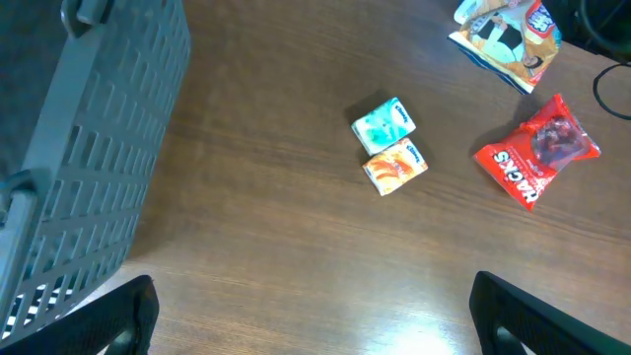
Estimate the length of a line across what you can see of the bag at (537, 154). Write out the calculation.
True size ≈ 15.2 cm
Opposite edges: (500, 184), (578, 122)
Apparent size = sqrt((578 - 500)^2 + (184 - 122)^2) = 100 px
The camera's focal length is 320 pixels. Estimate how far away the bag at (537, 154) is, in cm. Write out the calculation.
Distance from the camera = focal length * true size / apparent size = 320 * 15.2 / 100 = 48.6 cm
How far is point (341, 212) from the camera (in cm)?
46.2
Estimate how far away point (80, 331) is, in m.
0.07
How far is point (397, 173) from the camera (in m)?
0.45
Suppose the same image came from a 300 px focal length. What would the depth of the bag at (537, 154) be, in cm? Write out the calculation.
Distance from the camera = focal length * true size / apparent size = 300 * 15.2 / 100 = 45.6 cm
